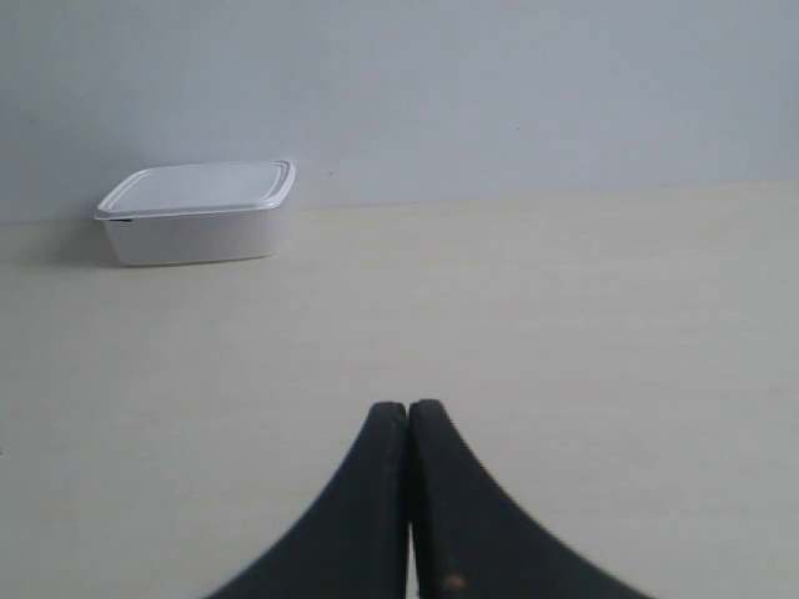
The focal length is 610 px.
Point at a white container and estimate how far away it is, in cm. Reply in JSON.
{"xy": [200, 212], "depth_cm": 59.4}
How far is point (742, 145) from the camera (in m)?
0.67
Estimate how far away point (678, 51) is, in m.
0.62
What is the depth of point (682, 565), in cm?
30.2
